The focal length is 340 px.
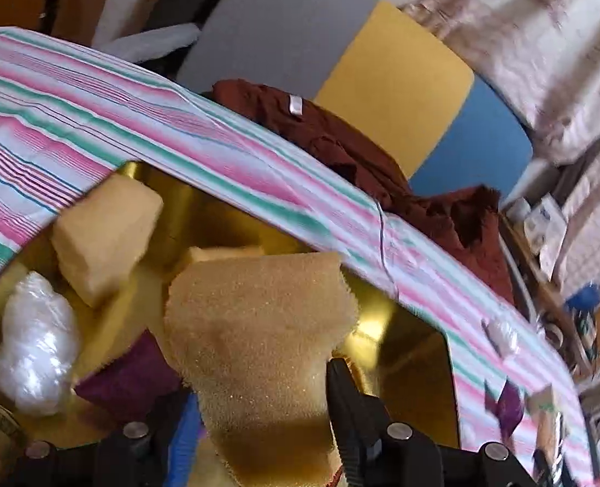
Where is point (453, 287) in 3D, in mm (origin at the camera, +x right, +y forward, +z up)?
(227, 456, -60)

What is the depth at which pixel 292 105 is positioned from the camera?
823 millimetres

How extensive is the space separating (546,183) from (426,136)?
0.866m

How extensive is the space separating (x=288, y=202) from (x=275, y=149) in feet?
0.364

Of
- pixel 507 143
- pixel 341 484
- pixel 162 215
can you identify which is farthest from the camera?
pixel 507 143

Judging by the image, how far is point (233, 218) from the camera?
8.54 inches

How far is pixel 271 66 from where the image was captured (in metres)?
0.820

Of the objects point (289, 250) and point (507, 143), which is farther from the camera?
point (507, 143)

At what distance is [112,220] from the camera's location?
14.4 cm

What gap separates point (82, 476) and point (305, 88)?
0.938m

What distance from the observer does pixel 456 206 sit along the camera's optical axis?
895 mm

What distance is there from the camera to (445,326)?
365mm

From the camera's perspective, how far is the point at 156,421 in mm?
72

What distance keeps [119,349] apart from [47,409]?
0.058m

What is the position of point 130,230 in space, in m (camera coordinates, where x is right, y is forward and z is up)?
(-0.083, 0.150, 0.008)

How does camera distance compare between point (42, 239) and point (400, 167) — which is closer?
point (42, 239)

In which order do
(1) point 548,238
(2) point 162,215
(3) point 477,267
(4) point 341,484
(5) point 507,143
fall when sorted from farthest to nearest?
(1) point 548,238
(5) point 507,143
(3) point 477,267
(2) point 162,215
(4) point 341,484

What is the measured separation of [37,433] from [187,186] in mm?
169

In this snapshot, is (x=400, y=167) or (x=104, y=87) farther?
(x=400, y=167)

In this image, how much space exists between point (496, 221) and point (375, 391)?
809 mm

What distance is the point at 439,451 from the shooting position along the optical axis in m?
0.063

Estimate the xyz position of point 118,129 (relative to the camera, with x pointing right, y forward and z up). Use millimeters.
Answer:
(-173, 280, 116)

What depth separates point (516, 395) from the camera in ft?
1.061
